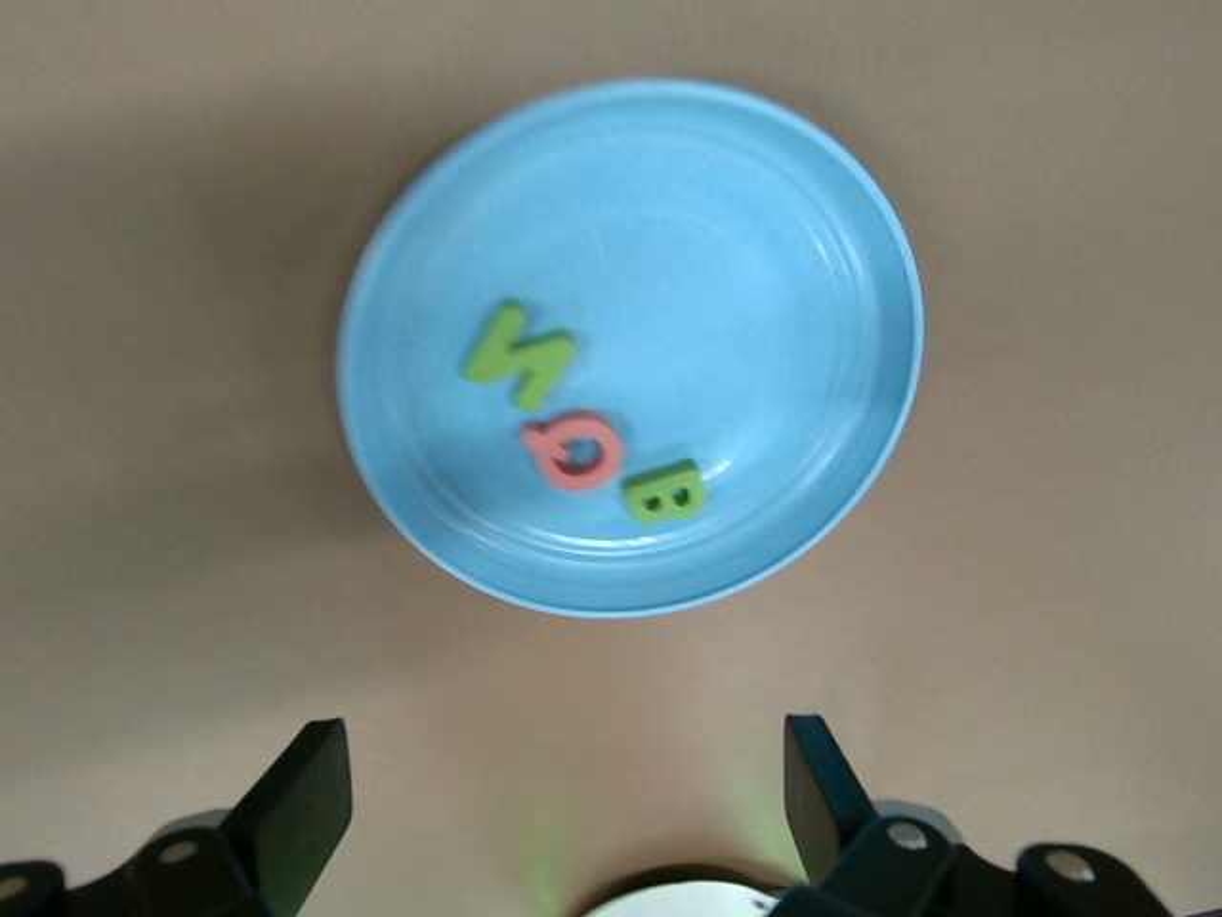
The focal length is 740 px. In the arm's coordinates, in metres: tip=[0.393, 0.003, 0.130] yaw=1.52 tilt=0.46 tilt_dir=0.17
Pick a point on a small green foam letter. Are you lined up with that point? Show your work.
Small green foam letter: pixel (503, 354)
Going straight down, the gripper lands at: (543, 439)
Gap right in the image: about -0.012 m
Gap up in the image: about 0.034 m
Image right, in the arm's axes = (cos(yaw), sin(yaw)) = (cos(1.52), sin(1.52)) = (0.051, 0.999)
Image up, in the arm's axes = (-sin(yaw), cos(yaw)) = (-0.999, 0.051)
Move = gap right * image right + gap up * image up = -0.012 * (0.051, 0.999) + 0.034 * (-0.999, 0.051) = (-0.035, -0.010) m
Goal = tip + move = (0.393, 0.003) + (-0.035, -0.010) = (0.358, -0.007) m
Distance to move = sqrt((-0.035)^2 + (-0.010)^2) = 0.036 m
Lined up (within 0.02 m)? 0.036 >= 0.02, so no
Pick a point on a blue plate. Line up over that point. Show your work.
Blue plate: pixel (701, 268)
Going straight down, the gripper lands at: (543, 439)
Gap right in the image: about 0.057 m
Gap up in the image: about 0.059 m
Image right, in the arm's axes = (cos(yaw), sin(yaw)) = (cos(1.52), sin(1.52)) = (0.051, 0.999)
Image up, in the arm's axes = (-sin(yaw), cos(yaw)) = (-0.999, 0.051)
Move = gap right * image right + gap up * image up = 0.057 * (0.051, 0.999) + 0.059 * (-0.999, 0.051) = (-0.056, 0.060) m
Goal = tip + move = (0.393, 0.003) + (-0.056, 0.060) = (0.337, 0.063) m
Distance to move = sqrt((-0.056)^2 + 0.060^2) = 0.082 m
Lined up to begin with (within 0.02 m)? 0.082 >= 0.02, so no
